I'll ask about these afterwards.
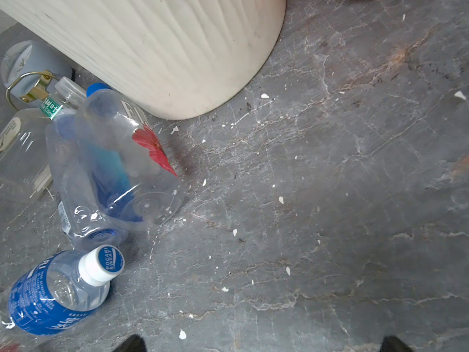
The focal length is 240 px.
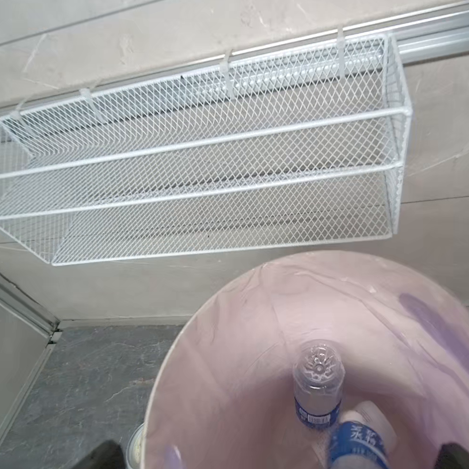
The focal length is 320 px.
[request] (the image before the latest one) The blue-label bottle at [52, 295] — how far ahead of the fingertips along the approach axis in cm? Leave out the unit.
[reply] 9.0
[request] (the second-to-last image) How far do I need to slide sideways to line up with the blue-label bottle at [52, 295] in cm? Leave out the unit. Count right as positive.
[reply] -17.7
